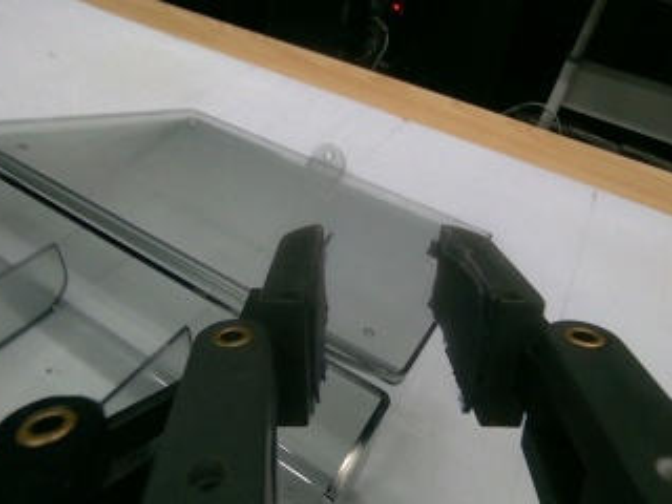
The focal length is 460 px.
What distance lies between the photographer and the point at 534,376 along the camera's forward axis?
66 millimetres

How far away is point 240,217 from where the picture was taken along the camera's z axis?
0.208 m

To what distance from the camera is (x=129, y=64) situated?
12.44 inches

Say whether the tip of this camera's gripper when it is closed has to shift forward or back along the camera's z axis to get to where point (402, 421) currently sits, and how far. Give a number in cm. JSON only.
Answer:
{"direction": "forward", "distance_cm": 3.2}

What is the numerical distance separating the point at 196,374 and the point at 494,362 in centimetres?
4.5

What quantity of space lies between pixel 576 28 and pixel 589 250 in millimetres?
1367

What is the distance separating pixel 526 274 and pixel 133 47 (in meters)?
0.314

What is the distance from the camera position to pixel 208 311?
0.378 feet

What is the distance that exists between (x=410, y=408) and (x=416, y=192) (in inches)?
4.84

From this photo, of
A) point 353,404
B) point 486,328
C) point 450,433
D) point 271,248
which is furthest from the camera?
point 271,248

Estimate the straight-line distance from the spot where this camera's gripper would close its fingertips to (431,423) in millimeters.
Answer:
61

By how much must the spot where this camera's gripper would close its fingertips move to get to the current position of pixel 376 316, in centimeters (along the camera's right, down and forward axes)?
(0.4, 1.8, 6.1)

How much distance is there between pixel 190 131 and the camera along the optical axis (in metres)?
0.259

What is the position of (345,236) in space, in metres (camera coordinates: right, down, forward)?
(0.004, -0.007, 0.205)

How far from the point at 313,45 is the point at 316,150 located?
1324 mm

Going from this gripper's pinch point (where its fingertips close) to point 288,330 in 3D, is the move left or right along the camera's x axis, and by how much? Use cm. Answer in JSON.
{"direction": "left", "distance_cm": 1.9}

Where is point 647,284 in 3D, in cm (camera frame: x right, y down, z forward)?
(14.1, 1.5, 20.2)

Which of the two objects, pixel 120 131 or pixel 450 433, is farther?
pixel 120 131

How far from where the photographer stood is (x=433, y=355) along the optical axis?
6.43 inches

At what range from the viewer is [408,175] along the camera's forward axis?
24.7cm

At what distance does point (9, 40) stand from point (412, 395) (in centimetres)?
36.4

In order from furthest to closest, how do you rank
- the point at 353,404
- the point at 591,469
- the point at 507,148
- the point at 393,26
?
the point at 393,26 > the point at 507,148 > the point at 353,404 > the point at 591,469

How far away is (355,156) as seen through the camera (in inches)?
10.09

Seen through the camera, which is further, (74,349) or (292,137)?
(292,137)

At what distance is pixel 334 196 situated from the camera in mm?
227

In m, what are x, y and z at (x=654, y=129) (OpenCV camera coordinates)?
(0.952, -0.368, 1.334)

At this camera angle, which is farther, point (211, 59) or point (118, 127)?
point (211, 59)
